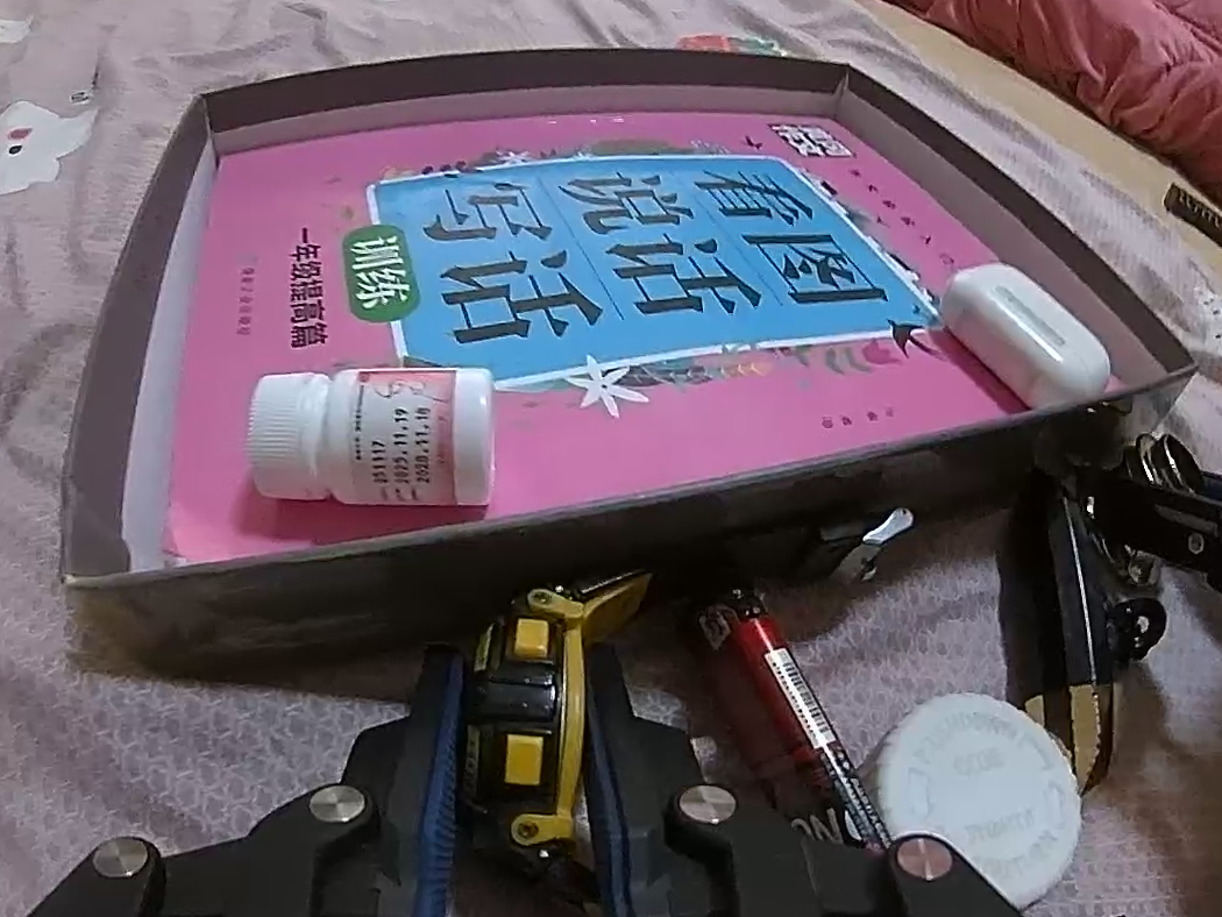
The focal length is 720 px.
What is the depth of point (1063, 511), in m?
0.14
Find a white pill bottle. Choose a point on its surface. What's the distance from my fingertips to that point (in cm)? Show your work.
Where the fingertips would meet: at (524, 668), depth ≈ 13.1 cm
White pill bottle: at (368, 432), depth ≈ 12.7 cm
Ahead = object depth - fingertip depth = 12.7 - 13.1 = -0.4 cm
Right of the fingertips ≈ -2.8 cm
Down from the fingertips ≈ -4.4 cm
Straight-line distance = sqrt(ahead^2 + right^2 + down^2) = sqrt((-0.4)^2 + (-2.8)^2 + (-4.4)^2) = 5.2 cm
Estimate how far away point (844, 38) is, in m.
0.42
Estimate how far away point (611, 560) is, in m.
0.12
